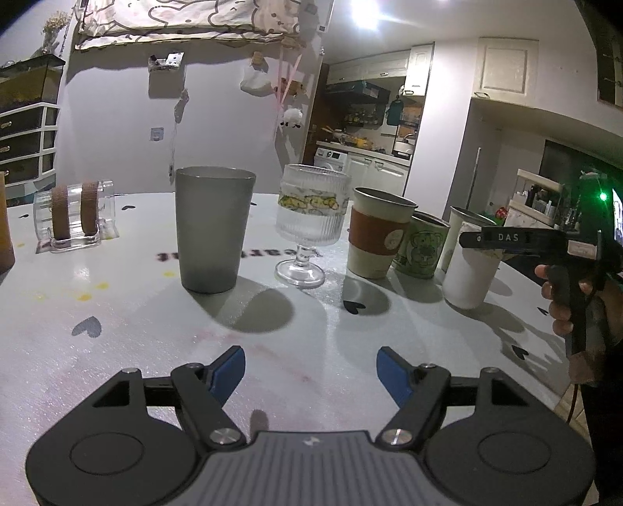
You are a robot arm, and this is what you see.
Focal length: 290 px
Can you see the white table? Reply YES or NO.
YES
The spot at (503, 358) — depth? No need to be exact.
25cm or so.
